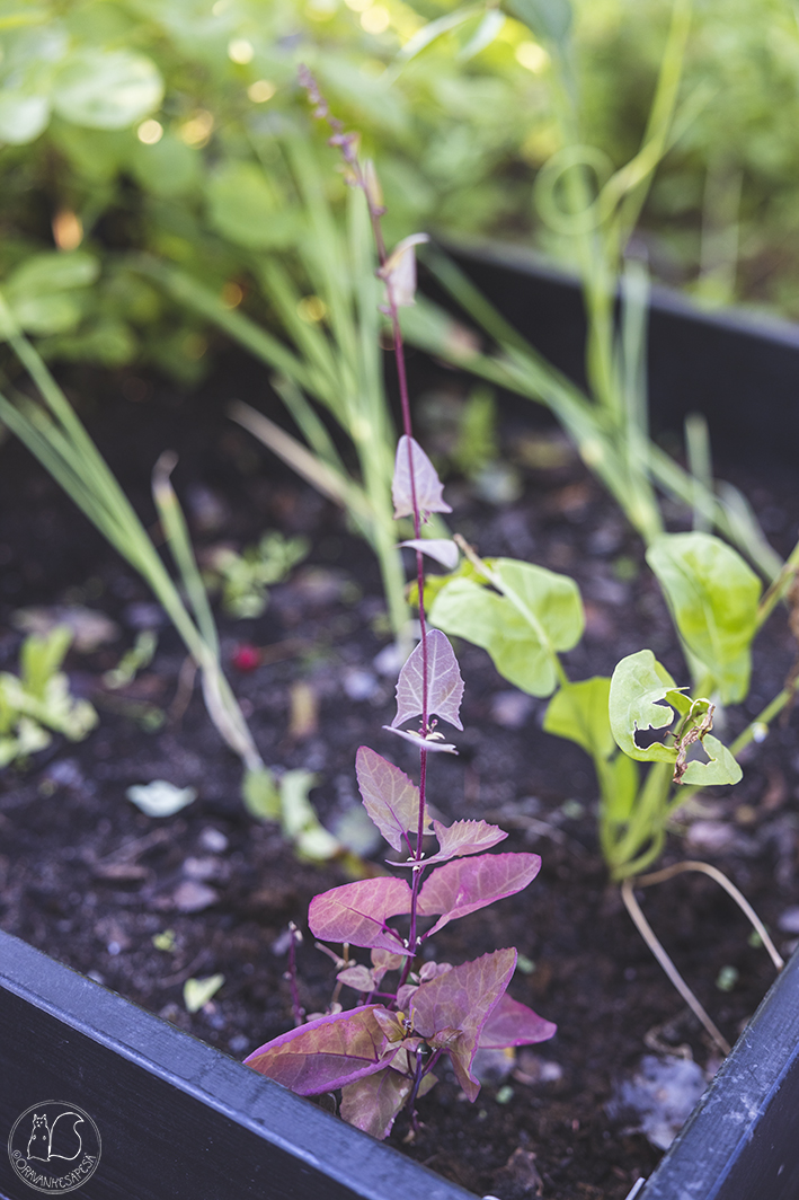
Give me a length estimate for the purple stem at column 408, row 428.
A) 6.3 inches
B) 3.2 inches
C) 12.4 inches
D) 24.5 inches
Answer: C
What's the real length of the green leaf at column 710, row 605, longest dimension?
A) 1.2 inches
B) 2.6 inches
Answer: B
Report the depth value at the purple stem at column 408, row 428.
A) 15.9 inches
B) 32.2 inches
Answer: A
